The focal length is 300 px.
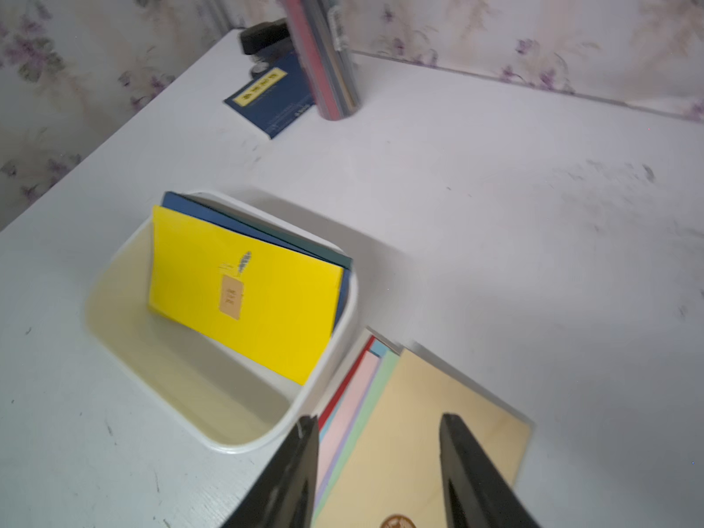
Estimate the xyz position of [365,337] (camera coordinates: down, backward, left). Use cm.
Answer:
(6.5, -28.2, -1.4)

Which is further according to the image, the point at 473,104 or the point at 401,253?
the point at 473,104

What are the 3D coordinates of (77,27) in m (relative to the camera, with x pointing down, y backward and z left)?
(-0.359, -0.514, 0.444)

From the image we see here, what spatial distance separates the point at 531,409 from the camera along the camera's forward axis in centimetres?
22.7

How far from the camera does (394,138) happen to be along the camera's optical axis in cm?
39.9

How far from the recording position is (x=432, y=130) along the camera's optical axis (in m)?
0.391

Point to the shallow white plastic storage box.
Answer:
(168, 366)

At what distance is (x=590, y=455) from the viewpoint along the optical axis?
0.677 ft

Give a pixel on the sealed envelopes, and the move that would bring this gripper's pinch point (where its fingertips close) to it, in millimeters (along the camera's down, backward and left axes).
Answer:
(360, 411), offset (68, -159, -1)

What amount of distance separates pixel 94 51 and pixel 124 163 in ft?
0.695

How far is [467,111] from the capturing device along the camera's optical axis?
0.395m

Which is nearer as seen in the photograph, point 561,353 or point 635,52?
point 561,353

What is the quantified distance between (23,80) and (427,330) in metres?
0.695

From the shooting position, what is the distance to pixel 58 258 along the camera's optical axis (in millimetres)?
423

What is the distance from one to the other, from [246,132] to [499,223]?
1.278 ft

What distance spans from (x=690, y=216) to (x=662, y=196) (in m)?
0.029

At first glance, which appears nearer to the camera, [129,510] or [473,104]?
[129,510]

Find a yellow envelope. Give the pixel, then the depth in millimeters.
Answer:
(278, 310), 267 millimeters

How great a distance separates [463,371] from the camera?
0.822ft

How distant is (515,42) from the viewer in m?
0.396
